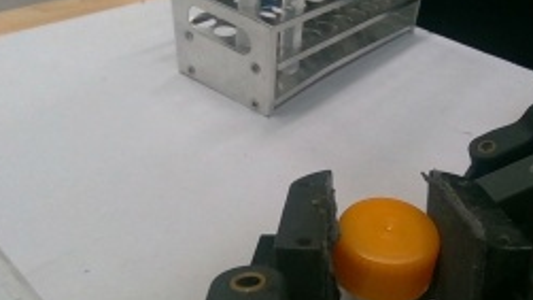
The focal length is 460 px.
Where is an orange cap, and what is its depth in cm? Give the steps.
Location: (387, 243)
Edge pixels: (339, 240), (434, 264)
Size in the image = √((434 − 339)² + (264 − 240)²) = 98 px
Real size ≈ 2.0 cm
Depth = focal length × real size ÷ size in the image = 460 × 2.0 ÷ 98 = 9.4 cm
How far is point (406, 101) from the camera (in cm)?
39.9
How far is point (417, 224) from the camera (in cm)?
10.2
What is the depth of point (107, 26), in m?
0.439
